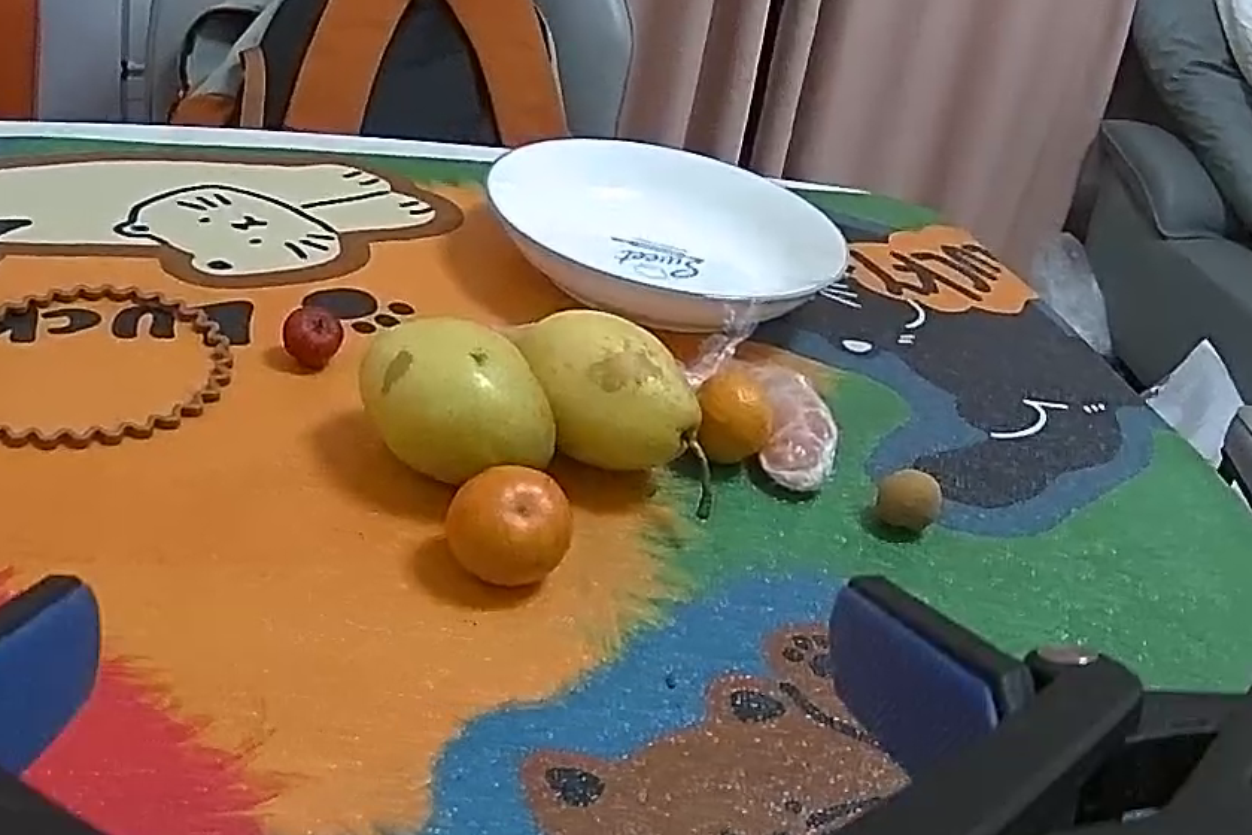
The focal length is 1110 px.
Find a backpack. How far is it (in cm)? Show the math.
Pixel: (419, 49)
Opposite edges: (194, 22), (551, 47)
Apparent size = sqrt((551 - 194)**2 + (47 - 22)**2) = 358 px
Actual size ~ 33.8 cm
Distance = focal length * actual size / apparent size = 1110 * 33.8 / 358 = 104.8 cm
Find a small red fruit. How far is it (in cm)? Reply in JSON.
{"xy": [312, 331], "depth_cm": 48.5}
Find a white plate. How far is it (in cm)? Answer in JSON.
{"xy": [668, 237], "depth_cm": 65.5}
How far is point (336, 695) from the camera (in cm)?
33.2
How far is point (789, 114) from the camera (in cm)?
191.2
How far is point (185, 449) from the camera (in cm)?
42.9
